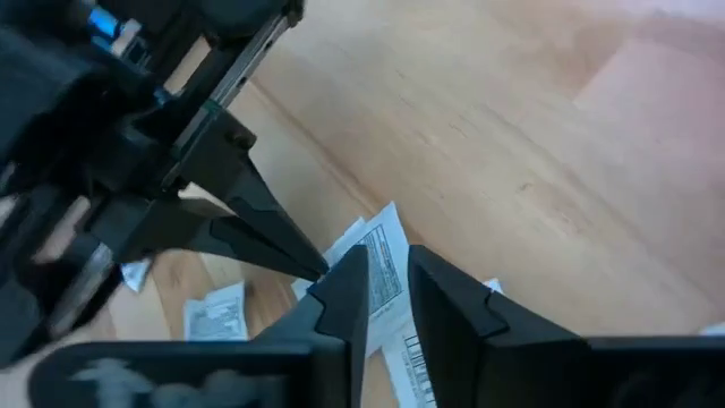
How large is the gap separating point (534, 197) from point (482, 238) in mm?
24

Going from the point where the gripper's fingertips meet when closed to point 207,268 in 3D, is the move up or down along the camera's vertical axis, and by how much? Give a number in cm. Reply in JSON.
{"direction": "down", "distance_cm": 2.0}

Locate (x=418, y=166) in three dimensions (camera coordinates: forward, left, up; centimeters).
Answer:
(16.4, -2.6, 1.6)

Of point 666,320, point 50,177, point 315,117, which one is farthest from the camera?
point 315,117

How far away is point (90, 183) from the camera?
13.3 centimetres

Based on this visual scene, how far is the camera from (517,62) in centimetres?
15.5

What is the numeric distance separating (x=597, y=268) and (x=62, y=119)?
0.171 m

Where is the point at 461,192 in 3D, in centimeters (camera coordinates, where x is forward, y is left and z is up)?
(14.9, -4.1, 0.4)

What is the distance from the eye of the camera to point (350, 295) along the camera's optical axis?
75 mm

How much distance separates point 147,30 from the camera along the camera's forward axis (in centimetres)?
30.5

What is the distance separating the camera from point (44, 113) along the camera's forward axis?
9.5 centimetres

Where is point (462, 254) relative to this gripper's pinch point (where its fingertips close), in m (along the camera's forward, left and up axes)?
(0.031, -0.029, -0.001)

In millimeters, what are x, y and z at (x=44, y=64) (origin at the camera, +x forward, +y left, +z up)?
(92, 79, 35)

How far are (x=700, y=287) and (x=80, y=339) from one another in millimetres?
347

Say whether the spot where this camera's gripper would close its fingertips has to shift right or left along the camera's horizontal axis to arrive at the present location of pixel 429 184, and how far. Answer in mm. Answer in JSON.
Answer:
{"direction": "right", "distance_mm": 19}

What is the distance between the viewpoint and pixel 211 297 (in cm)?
20.4

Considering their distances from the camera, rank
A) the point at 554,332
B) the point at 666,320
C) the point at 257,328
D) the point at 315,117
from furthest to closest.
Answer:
the point at 315,117
the point at 257,328
the point at 666,320
the point at 554,332

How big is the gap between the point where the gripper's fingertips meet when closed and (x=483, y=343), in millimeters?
47

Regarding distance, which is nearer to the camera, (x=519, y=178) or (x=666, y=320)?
(x=666, y=320)

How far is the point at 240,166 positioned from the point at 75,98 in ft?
0.187

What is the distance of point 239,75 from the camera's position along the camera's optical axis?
0.158m

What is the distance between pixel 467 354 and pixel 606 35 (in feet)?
0.449

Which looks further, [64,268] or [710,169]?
[64,268]

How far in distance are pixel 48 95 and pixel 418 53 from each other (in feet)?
0.495

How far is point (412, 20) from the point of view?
196 millimetres

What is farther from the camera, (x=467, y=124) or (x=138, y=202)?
(x=467, y=124)

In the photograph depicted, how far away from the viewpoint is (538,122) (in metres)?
0.142
